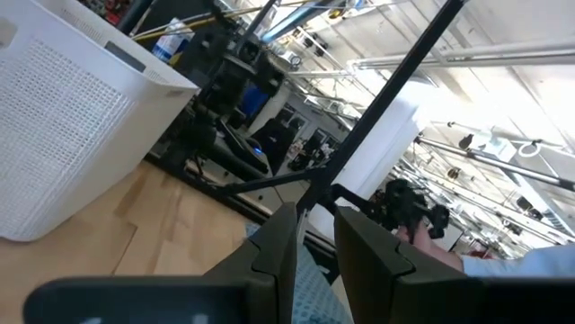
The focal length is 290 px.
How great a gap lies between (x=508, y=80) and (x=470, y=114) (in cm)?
92.2

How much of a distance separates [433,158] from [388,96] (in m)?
4.709

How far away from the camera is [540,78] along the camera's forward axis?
123.92 inches

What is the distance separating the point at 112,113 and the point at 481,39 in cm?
397.4

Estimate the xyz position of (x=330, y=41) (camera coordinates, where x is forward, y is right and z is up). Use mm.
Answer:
(5027, 697, 2130)

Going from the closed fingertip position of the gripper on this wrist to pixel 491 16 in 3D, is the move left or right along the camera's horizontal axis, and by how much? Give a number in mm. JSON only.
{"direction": "right", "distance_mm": 2053}

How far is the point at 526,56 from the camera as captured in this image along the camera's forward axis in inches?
110.30

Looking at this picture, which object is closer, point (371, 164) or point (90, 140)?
point (90, 140)

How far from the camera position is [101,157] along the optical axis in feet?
0.823

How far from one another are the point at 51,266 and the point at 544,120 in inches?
182.75

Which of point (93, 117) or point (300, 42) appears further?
point (300, 42)

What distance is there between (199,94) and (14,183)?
47.5 cm

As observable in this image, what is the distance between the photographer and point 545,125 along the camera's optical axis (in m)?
3.518

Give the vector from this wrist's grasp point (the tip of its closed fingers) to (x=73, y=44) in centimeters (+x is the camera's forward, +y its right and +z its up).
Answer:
(9.5, -16.4, 10.5)

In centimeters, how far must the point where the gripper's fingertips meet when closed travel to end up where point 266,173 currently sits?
75.1

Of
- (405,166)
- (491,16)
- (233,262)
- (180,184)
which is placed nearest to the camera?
(233,262)

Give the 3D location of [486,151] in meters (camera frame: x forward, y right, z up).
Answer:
(4.323, 2.947, 0.198)

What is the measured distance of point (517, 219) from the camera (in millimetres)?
4451

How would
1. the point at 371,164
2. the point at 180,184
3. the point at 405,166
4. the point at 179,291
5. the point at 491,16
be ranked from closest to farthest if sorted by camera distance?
the point at 179,291, the point at 180,184, the point at 491,16, the point at 371,164, the point at 405,166

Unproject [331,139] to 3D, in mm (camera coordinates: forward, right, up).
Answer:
(4692, 661, 415)

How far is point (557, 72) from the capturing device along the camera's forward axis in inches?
116.47

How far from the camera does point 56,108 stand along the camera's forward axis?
22.2 centimetres

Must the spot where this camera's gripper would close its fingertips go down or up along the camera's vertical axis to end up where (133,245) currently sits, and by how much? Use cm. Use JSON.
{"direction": "down", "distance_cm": 7.3}

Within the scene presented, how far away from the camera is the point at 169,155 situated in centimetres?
59.8

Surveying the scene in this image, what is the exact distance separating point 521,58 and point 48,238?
376.4cm

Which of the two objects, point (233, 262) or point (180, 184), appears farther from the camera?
point (180, 184)

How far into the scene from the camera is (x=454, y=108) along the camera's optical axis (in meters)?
4.276
